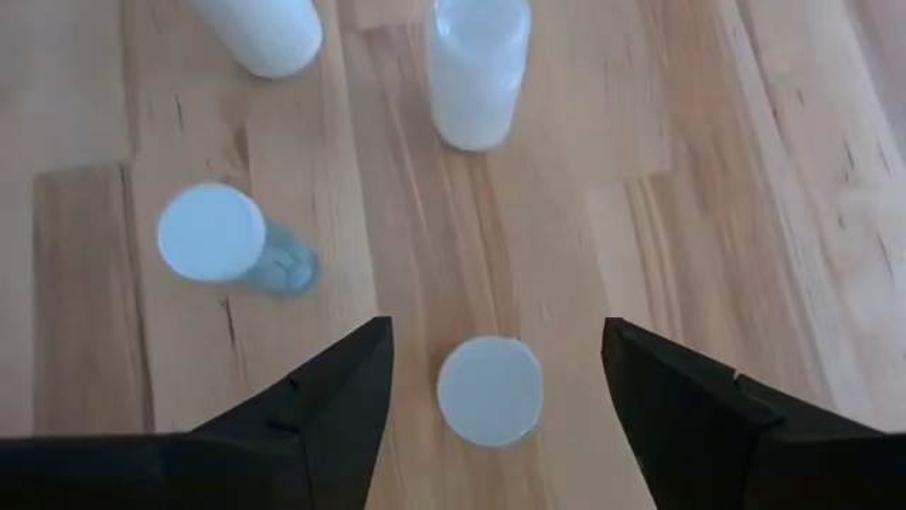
Q: Find the distance between the capped bottle at pixel (487,390) and the camera.
A. 111 mm B. 63 mm
A: A
Q: the capped bottle at pixel (487,390), width
A. 26 mm B. 14 mm C. 8 mm
A: A
